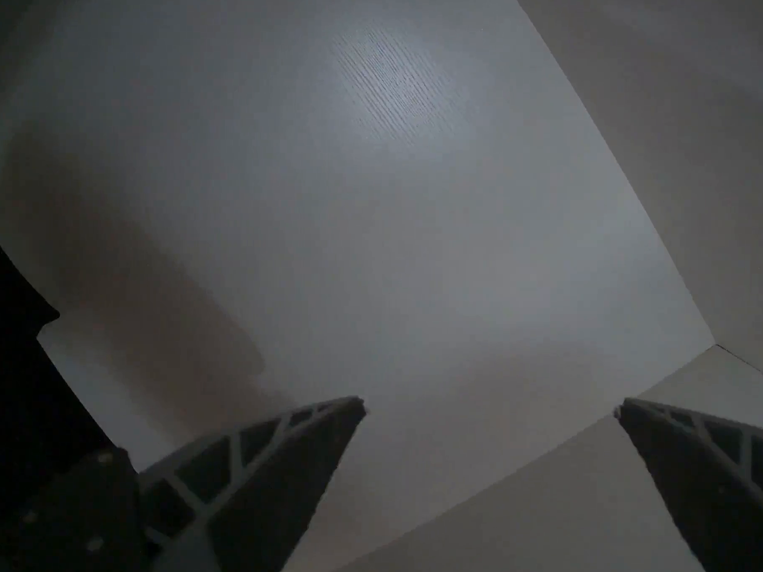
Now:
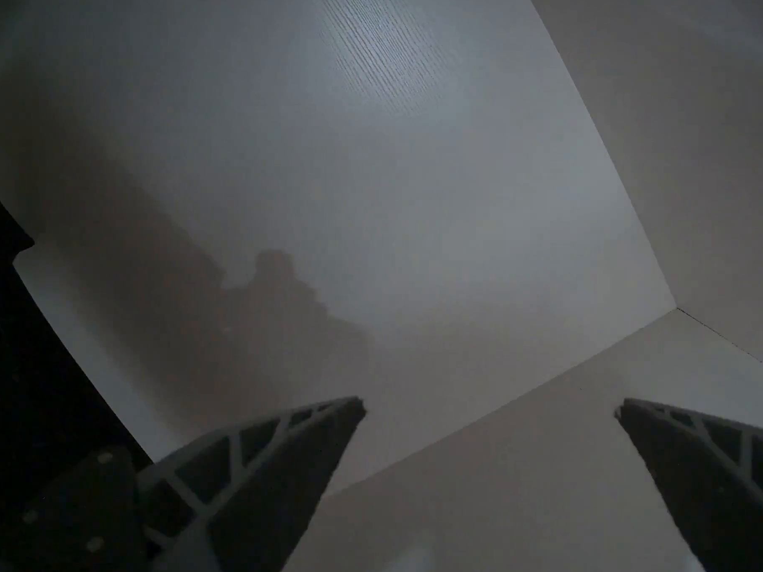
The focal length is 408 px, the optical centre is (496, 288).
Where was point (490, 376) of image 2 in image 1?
[527, 424]
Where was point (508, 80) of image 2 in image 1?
[526, 127]
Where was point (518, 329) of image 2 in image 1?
[553, 375]
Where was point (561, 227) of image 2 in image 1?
[590, 269]
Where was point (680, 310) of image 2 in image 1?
[718, 343]
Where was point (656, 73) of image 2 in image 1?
[685, 118]
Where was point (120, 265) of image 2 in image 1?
[147, 333]
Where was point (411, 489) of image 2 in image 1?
[453, 544]
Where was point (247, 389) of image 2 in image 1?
hidden
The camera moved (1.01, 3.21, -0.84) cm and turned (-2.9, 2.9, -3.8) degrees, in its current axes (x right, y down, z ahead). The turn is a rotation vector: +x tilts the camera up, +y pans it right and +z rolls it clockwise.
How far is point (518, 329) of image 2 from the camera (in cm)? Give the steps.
Same point in image 1: (553, 375)
Lens distortion: small
Corrected for the turn = (553, 375) rotated by (2.9, -2.9, 3.8) degrees = (527, 356)
Parallax in y = 356 - 329 = 27 px
Pixels from centre = 356 - 288 = 68 px
Depth = (focal length * move down - pixels from centre * move ahead) / parallax = (408 * 3.21 - 68 * (-0.84)) / 27 = (1309.68 - (-57.12)) / 27 = 1366.8 / 27 = 50.6 cm
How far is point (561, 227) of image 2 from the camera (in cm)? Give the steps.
Same point in image 1: (590, 269)
Lens distortion: small
Corrected for the turn = (590, 269) rotated by (2.9, -2.9, 3.8) degrees = (570, 254)
Parallax in y = 254 - 227 = 27 px
Pixels from centre = 254 - 288 = -34 px
Depth = (focal length * move down - pixels from centre * move ahead) / parallax = (408 * 3.21 - (-34) * (-0.84)) / 27 = (1309.68 - 28.56) / 27 = 1281.12 / 27 = 47.4 cm
